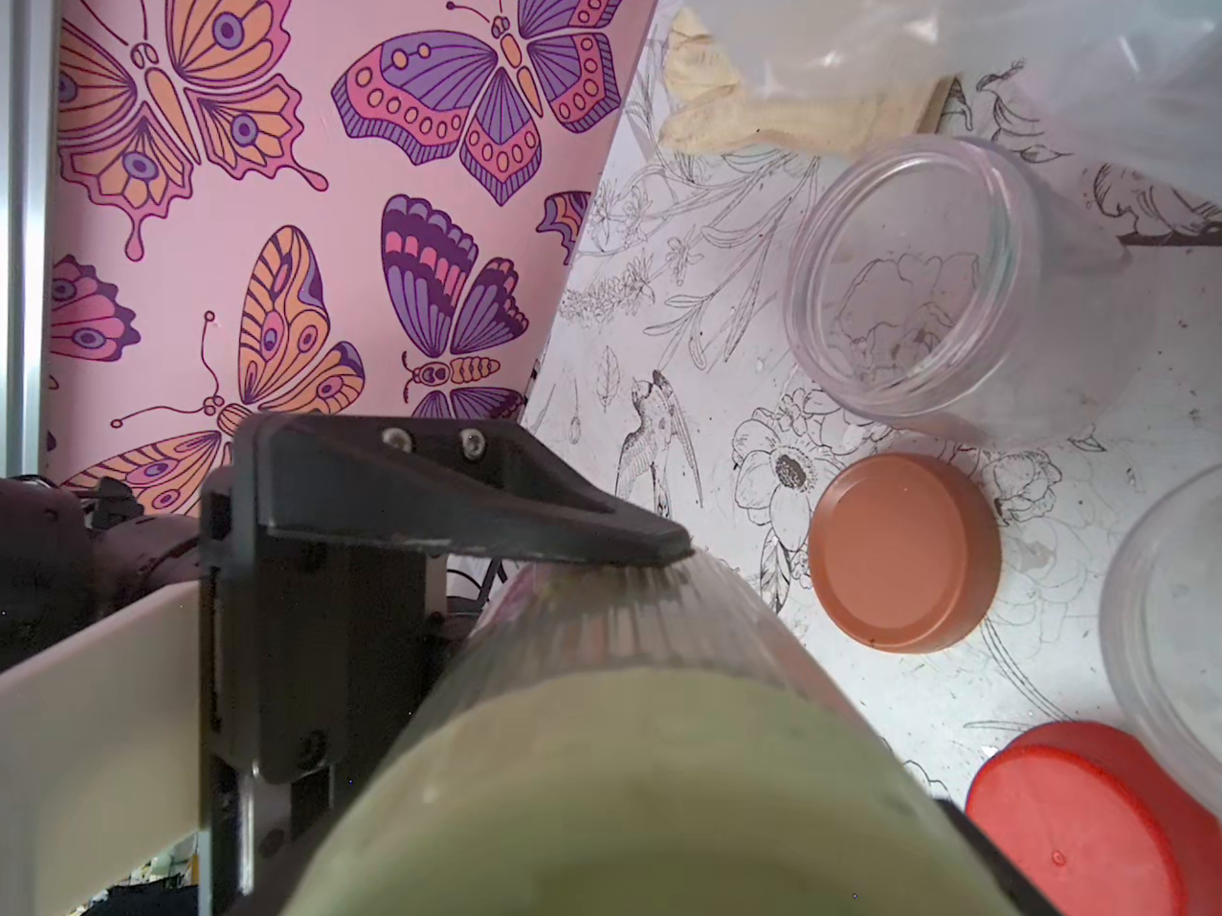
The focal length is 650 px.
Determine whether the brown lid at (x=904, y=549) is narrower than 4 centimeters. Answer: No
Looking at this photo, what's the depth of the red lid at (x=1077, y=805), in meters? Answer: 0.21 meters from the camera.
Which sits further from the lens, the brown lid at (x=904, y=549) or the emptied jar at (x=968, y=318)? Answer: The brown lid is further away.
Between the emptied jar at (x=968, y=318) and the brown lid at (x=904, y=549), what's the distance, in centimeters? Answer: Close to 13 centimeters.
